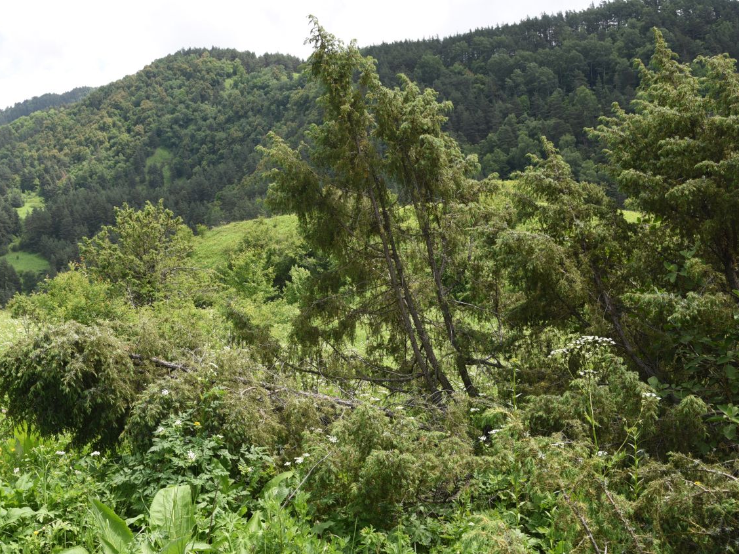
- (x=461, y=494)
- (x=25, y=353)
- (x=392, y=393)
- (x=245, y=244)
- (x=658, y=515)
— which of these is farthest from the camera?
(x=245, y=244)

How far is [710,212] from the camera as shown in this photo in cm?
507

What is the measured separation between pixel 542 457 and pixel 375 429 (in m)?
1.36

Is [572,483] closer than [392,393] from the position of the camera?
Yes

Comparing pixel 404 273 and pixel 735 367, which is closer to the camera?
pixel 735 367

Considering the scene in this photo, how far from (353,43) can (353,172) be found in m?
1.67

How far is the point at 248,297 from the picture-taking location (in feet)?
82.6

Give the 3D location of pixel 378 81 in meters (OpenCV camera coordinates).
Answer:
(0.13, -2.63, 6.58)

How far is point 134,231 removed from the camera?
21.0 m

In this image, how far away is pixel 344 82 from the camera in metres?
6.56

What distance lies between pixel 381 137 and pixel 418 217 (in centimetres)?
125

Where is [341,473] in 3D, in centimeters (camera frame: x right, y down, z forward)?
(-23, 163, 409)

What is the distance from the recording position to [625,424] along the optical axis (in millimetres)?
4176

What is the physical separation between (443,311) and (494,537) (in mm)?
4405

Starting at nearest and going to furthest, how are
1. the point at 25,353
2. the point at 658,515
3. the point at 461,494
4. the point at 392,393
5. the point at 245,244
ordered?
1. the point at 658,515
2. the point at 461,494
3. the point at 25,353
4. the point at 392,393
5. the point at 245,244

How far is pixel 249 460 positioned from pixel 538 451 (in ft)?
8.77

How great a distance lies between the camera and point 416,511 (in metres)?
3.94

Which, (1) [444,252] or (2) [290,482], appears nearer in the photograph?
(2) [290,482]

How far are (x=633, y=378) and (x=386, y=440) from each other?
2.14 m

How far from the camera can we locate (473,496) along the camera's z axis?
4071mm

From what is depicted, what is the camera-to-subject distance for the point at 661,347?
5.28 m

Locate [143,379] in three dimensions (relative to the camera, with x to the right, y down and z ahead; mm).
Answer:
(-2398, 1089, 5310)

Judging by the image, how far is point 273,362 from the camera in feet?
24.5
